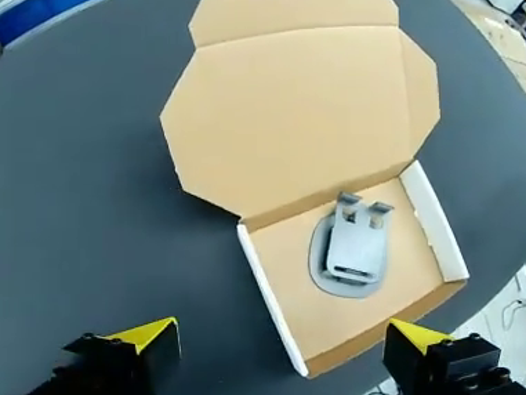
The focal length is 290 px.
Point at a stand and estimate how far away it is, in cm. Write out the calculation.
Pixel: (356, 252)
Edge pixels: (342, 297), (357, 196)
Size in the image = √((357 - 342)² + (297 - 196)²) = 102 px
Physical size ≈ 9.8 cm
Depth = focal length × physical size / size in the image = 290 × 9.8 / 102 = 27.9 cm
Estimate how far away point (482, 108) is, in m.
0.381
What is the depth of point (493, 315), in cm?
110.8
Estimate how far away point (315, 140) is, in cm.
23.4
